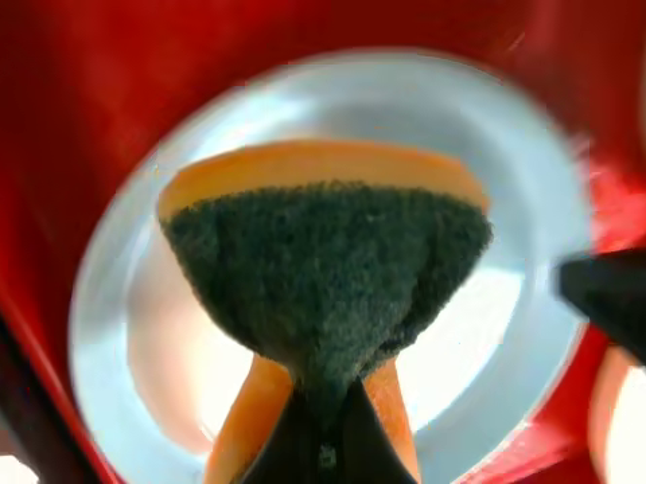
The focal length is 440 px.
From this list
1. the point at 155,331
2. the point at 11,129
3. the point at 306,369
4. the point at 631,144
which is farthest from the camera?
the point at 631,144

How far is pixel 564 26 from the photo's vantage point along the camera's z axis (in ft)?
0.51

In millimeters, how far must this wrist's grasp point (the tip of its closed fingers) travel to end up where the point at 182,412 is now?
89

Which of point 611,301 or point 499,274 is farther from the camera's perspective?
point 499,274

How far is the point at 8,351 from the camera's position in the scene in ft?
0.46

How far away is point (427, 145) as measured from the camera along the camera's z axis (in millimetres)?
154

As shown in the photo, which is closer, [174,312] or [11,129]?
[11,129]

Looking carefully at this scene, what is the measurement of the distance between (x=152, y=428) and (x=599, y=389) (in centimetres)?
22.3

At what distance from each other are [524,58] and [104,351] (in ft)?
0.58

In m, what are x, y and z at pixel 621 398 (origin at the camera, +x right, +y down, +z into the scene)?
(0.155, 0.081, 0.221)

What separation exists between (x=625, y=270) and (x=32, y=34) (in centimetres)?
19.3

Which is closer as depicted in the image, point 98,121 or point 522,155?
point 98,121

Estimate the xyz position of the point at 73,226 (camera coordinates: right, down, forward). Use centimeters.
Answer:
(-7.5, -0.5, 13.2)

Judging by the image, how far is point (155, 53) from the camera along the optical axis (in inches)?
4.84

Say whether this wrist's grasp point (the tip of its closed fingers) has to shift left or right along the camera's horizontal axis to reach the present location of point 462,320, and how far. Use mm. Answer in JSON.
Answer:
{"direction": "right", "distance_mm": 60}

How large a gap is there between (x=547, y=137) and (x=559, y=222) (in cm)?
3.9

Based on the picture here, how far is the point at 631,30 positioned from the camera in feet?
0.54

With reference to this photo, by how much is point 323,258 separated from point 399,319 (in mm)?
19

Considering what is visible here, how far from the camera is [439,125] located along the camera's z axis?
0.500 ft

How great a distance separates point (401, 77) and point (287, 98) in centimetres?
3.8

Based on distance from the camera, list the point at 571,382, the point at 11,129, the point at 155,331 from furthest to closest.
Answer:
the point at 571,382
the point at 155,331
the point at 11,129

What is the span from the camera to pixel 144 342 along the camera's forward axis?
14.7 centimetres

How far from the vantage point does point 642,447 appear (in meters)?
0.25

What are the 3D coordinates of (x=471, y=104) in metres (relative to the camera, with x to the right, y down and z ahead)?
(0.051, -0.048, 0.150)

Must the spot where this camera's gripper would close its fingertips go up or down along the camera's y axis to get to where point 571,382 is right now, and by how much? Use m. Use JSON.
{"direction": "down", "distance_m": 0.041}

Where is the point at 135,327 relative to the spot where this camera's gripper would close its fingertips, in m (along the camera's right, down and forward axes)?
(-0.063, -0.006, 0.049)

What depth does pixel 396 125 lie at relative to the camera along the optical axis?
0.488 feet
